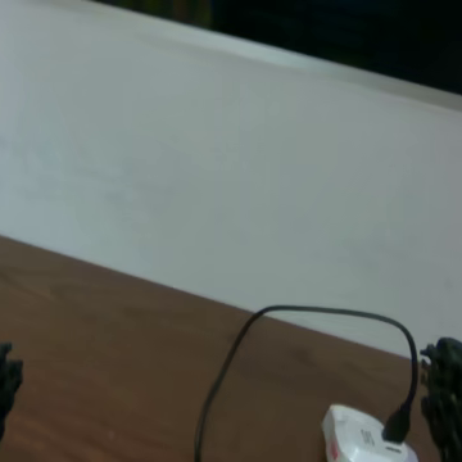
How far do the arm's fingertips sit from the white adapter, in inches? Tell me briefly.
Close to 12.7 in.
